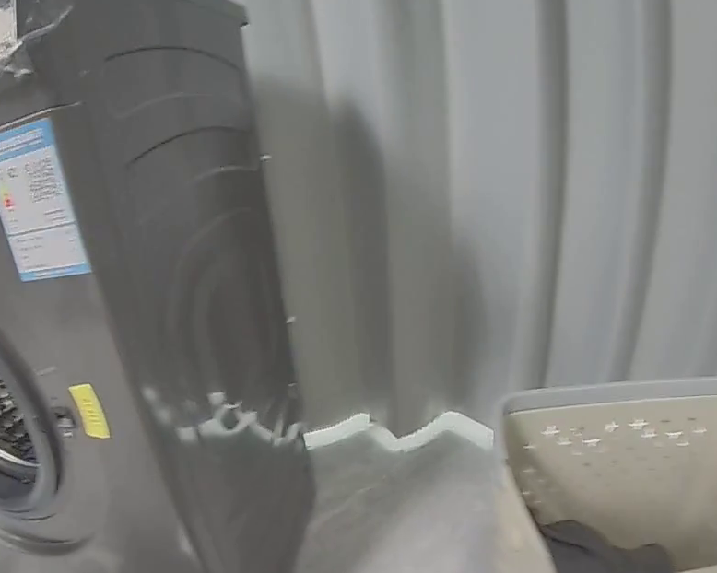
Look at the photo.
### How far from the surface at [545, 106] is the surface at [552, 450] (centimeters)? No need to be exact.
52cm

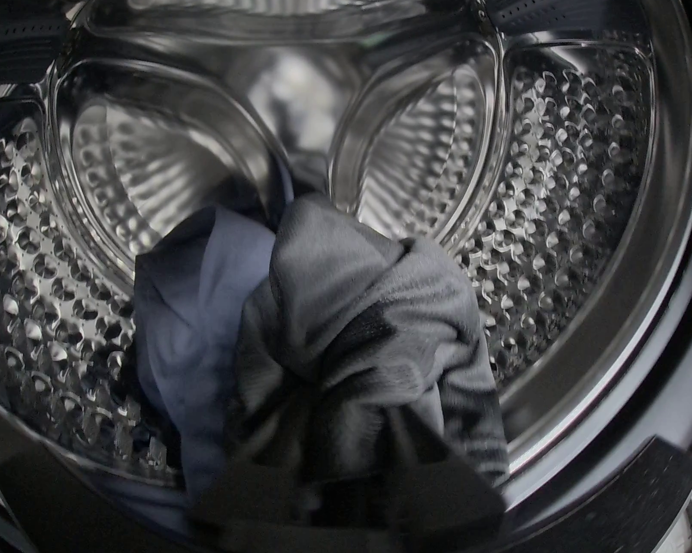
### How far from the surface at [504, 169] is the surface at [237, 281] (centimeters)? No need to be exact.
32cm

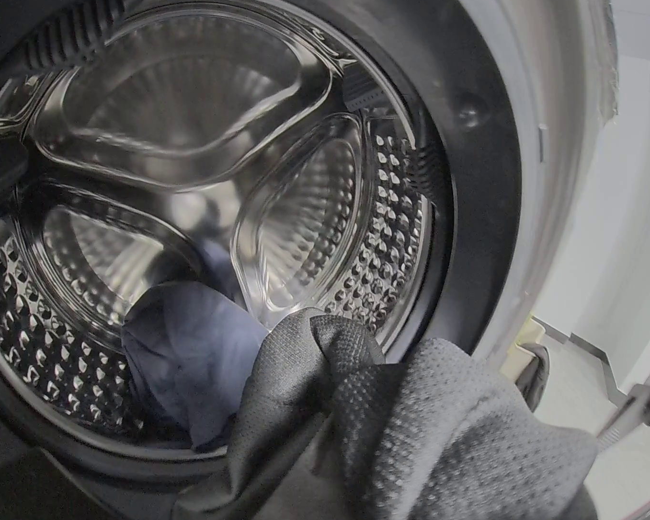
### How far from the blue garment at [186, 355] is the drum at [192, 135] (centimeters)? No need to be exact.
24cm

